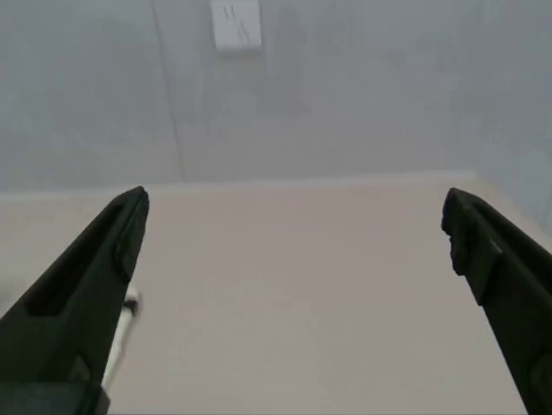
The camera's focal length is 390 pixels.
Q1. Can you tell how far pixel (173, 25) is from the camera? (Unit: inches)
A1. 26 in

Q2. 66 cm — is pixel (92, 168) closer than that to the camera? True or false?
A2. False

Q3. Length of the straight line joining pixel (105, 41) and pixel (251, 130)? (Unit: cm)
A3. 31 cm

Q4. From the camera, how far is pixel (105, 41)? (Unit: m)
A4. 0.69 m

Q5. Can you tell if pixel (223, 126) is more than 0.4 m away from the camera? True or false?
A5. True

